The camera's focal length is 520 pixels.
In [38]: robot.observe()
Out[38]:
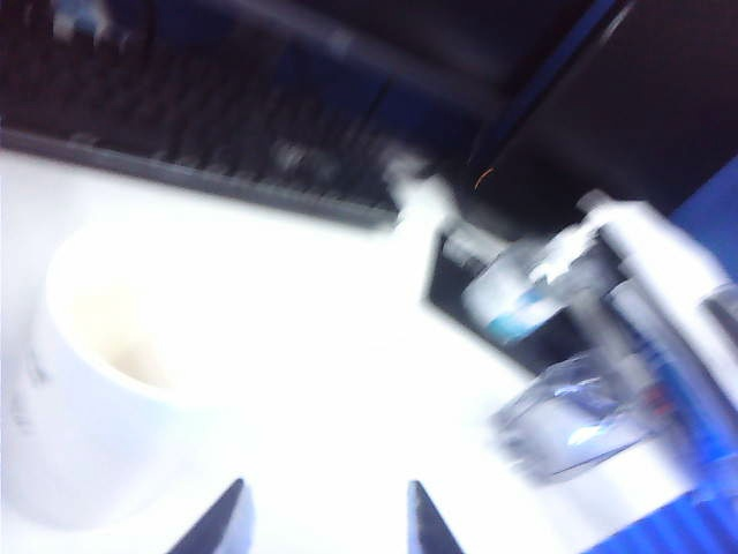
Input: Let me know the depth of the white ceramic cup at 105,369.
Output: 16.2 centimeters
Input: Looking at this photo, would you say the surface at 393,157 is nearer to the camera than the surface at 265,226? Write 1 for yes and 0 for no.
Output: 0
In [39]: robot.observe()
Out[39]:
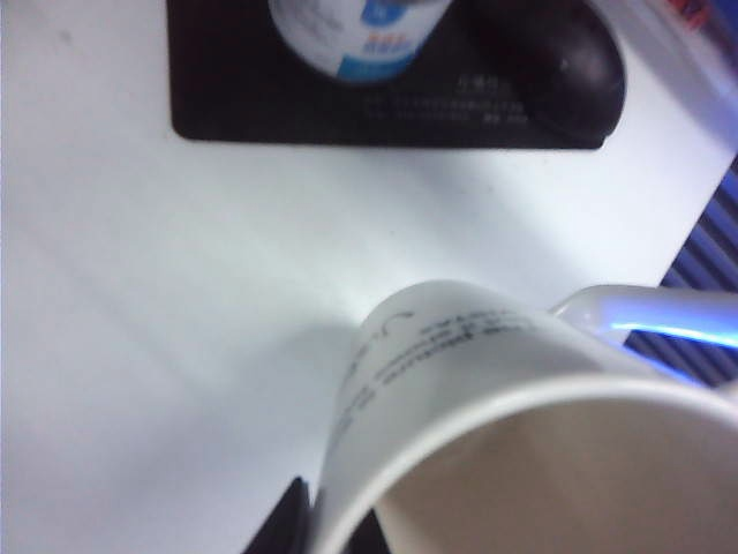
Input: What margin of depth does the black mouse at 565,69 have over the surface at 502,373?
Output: 19.6 centimeters
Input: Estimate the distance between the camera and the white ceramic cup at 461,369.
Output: 10.0 centimeters
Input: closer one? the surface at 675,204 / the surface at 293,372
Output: the surface at 293,372
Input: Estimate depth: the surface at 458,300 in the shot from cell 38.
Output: 56.5 centimeters
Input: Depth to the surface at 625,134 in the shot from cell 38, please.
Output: 70.7 centimeters
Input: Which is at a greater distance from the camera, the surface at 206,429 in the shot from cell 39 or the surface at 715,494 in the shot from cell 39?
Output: the surface at 206,429 in the shot from cell 39
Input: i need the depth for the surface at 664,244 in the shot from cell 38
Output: 75.6 centimeters
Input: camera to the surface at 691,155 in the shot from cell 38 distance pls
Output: 75.4 centimeters
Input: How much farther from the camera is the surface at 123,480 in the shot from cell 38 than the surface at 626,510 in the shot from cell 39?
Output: 5.7 centimeters
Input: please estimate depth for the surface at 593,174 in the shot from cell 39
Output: 32.0 centimeters
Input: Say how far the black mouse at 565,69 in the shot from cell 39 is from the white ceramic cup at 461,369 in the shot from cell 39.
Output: 24.7 centimeters
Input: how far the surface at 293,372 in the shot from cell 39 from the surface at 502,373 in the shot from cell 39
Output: 15.6 centimeters
